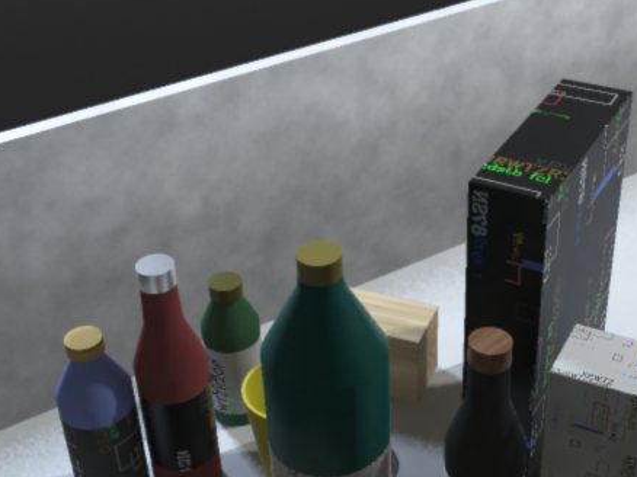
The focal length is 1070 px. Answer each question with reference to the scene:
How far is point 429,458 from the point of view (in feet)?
3.143

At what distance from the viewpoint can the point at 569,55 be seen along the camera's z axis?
147.0cm

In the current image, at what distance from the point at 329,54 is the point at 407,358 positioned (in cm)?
42.5

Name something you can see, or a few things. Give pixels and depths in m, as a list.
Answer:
- box (546, 240): 0.737 m
- bottle (102, 428): 0.866 m

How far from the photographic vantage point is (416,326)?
39.32 inches

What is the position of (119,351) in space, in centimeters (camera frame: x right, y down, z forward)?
(-23.8, 13.5, 129.2)

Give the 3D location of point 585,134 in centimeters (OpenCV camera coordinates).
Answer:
(20.0, -7.8, 79.5)

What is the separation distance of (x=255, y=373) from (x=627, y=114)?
1.240 feet

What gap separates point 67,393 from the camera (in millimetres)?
859

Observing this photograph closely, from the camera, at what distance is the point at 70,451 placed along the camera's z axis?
35.15 inches

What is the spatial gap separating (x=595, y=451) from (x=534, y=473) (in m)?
0.141

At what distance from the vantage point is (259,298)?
137.2 centimetres

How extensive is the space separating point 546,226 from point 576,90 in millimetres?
177

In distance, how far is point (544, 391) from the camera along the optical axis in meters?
0.841

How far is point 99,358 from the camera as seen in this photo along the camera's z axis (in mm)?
857
